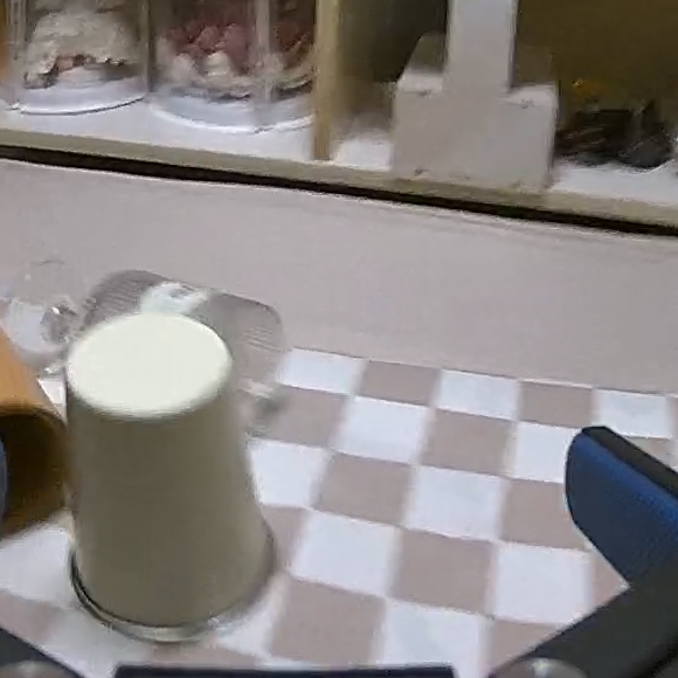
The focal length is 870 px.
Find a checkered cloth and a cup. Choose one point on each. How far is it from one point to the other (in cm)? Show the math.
Checkered cloth: pixel (450, 507), depth ≈ 35.2 cm
Cup: pixel (163, 482), depth ≈ 27.2 cm
Offset in the image plane ≈ 11.6 cm
Depth offset = 35.2 - 27.2 = 8.0 cm
Total distance = √(offset in the image plane² + depth offset²) = √(11.6² + 8.0²) = 14.1 cm
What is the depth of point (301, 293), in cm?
57.4
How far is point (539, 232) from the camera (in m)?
0.667
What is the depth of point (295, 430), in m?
0.396
